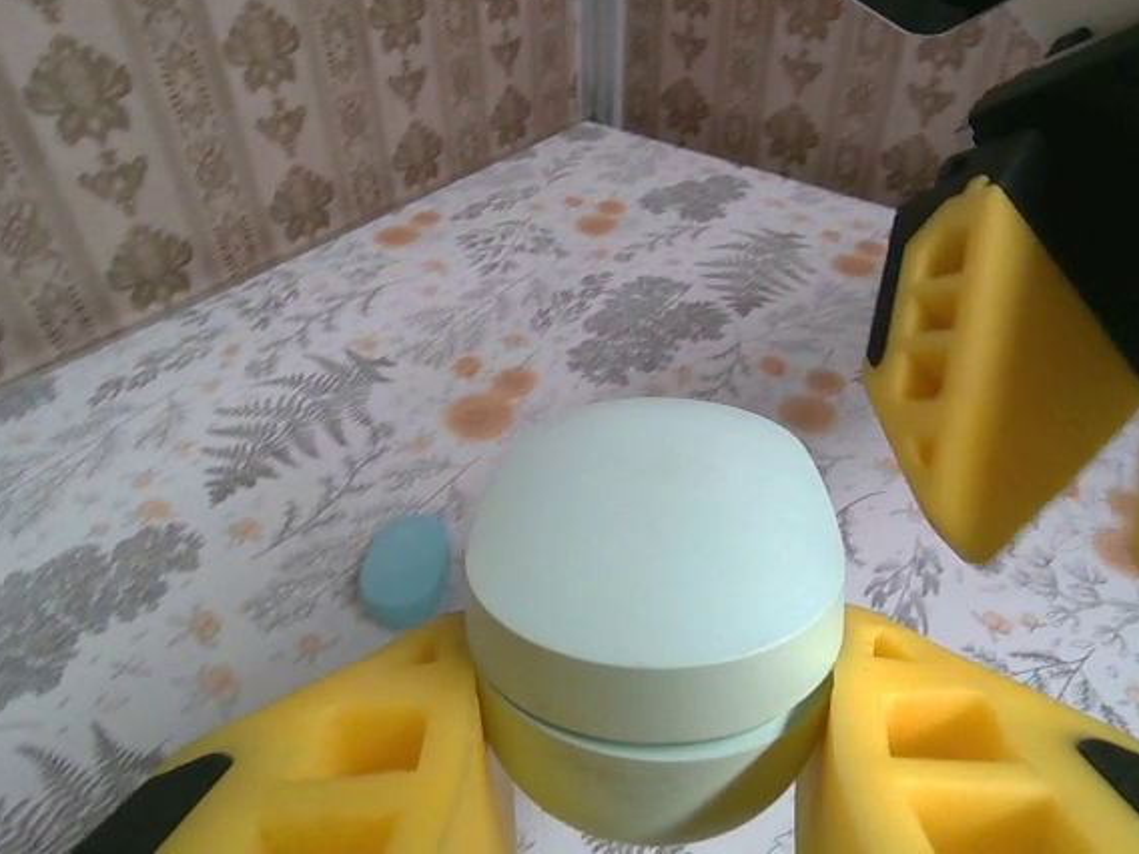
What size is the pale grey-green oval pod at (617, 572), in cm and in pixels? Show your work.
Physical size: about 3.6 cm
Edge pixels: (466, 572), (843, 572)
Size in pixels = 843 - 466 = 377 px
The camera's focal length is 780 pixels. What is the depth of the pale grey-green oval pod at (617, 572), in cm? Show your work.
Depth = focal length * physical size / size in pixels = 780 * 3.6 / 377 = 7.4 cm
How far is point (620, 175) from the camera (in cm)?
82.7
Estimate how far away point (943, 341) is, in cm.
13.5
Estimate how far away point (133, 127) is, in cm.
56.4
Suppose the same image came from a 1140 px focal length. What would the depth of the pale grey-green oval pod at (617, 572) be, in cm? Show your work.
Depth = focal length * physical size / size in pixels = 1140 * 3.6 / 377 = 10.9 cm
